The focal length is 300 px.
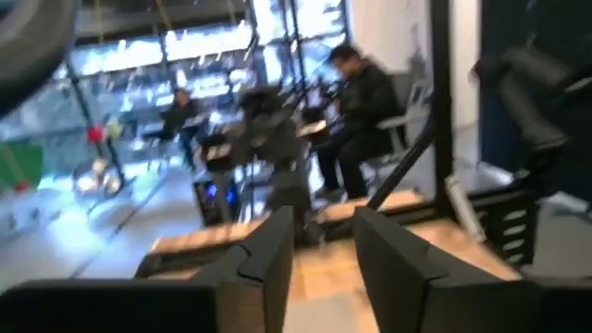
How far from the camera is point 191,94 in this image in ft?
12.268

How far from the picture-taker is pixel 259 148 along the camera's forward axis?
1.247 feet

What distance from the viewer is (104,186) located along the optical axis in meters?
3.764

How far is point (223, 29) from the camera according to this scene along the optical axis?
12.811ft

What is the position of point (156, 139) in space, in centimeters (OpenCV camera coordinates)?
(-180.0, -38.7, 379.9)

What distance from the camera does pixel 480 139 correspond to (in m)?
3.055

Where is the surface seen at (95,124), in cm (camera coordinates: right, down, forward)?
(-271.3, -60.6, 397.8)

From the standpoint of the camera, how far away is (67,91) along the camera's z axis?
3926 millimetres

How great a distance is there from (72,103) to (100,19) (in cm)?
115.8

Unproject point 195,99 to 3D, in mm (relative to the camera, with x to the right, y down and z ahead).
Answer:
(-1257, -860, 3663)

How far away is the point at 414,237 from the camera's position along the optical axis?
0.079 meters

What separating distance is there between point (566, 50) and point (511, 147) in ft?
3.251

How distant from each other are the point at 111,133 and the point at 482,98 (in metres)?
4.347

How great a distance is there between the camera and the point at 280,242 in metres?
0.076

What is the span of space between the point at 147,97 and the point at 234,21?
60.83 inches

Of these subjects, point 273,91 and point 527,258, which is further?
point 527,258

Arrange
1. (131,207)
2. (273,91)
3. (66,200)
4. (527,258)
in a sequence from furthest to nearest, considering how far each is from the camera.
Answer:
(66,200)
(131,207)
(527,258)
(273,91)

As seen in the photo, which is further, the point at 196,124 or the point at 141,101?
the point at 141,101

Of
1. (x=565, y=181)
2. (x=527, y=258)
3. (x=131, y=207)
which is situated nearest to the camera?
(x=527, y=258)

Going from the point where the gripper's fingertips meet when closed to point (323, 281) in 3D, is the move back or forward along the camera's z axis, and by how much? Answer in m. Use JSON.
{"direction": "forward", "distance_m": 0.466}

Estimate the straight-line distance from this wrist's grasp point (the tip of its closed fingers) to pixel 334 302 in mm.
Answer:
467

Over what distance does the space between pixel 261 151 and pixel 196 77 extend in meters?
4.022

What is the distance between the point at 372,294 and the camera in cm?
8.8

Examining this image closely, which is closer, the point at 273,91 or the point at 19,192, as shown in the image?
the point at 273,91

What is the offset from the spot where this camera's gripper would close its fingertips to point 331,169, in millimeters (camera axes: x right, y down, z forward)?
(245, -18, 2185)

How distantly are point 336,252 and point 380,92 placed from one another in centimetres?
167.8

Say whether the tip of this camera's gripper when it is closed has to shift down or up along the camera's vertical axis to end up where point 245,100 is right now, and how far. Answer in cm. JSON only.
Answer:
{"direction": "up", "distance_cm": 11.7}
